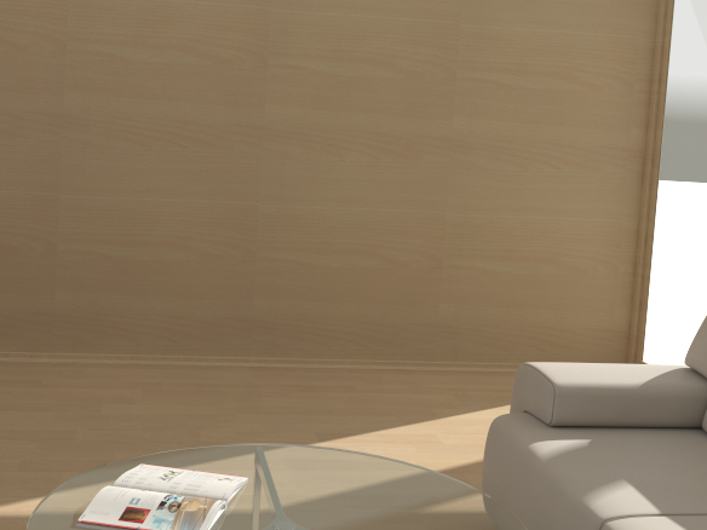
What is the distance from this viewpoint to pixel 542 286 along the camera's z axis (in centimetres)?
588

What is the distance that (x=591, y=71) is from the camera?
18.8 ft

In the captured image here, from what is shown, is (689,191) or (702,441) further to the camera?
(689,191)

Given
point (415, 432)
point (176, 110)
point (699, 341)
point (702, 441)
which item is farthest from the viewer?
point (176, 110)

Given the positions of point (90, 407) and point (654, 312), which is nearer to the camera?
point (90, 407)

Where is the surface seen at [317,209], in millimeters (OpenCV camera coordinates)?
(-186, -287, 5575)

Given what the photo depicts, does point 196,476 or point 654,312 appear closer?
point 196,476

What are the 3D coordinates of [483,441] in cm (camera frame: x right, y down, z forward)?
(55, 74, 464)

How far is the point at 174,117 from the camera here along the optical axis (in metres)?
5.36

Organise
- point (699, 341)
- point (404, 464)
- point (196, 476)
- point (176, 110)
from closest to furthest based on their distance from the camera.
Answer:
1. point (196, 476)
2. point (404, 464)
3. point (699, 341)
4. point (176, 110)

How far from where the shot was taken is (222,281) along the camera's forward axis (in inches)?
218

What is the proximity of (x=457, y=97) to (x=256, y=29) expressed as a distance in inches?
43.9

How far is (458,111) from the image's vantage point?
564cm

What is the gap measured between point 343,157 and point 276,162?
349 mm

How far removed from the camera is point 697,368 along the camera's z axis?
3540 mm

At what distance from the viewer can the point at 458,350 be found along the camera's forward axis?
19.2 ft

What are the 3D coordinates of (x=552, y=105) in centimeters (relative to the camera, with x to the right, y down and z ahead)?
(107, -85, 573)

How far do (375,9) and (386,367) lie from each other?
6.19 feet

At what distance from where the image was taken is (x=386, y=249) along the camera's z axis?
18.6ft

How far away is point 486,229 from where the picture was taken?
18.9 feet

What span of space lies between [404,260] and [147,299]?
1.36m

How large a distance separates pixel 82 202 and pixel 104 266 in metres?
0.34

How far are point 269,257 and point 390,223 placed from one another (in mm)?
662
